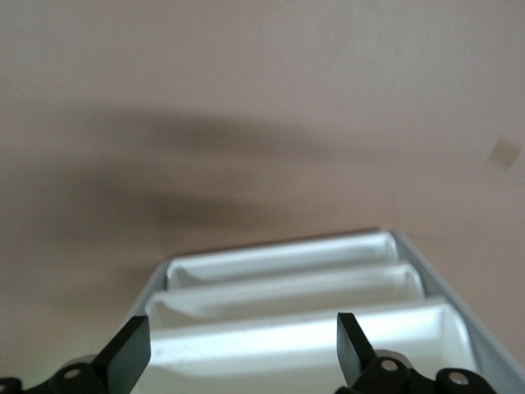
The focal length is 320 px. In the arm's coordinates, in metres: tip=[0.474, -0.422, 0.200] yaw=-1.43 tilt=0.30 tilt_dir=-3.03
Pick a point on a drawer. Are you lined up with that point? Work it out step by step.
Drawer: pixel (303, 349)
Where the gripper would land: (256, 186)
Offset right in the image ≈ 0.038 m
Offset up in the image ≈ -0.076 m
Image right, in the arm's axes = (cos(yaw), sin(yaw)) = (cos(-1.43), sin(-1.43)) = (0.140, -0.990)
Image up, in the arm's axes = (-sin(yaw), cos(yaw)) = (0.990, 0.140)
Move = offset right × image right + offset up × image up = 0.038 × (0.140, -0.990) + (-0.076) × (0.990, 0.140) = (-0.070, -0.048) m
New position = tip + move = (0.474, -0.422) + (-0.070, -0.048) = (0.404, -0.470) m
Distance to move = √((-0.070)² + (-0.048)²) = 0.085 m
Lined up (within 0.02 m)? 0.085 ≥ 0.02, so no
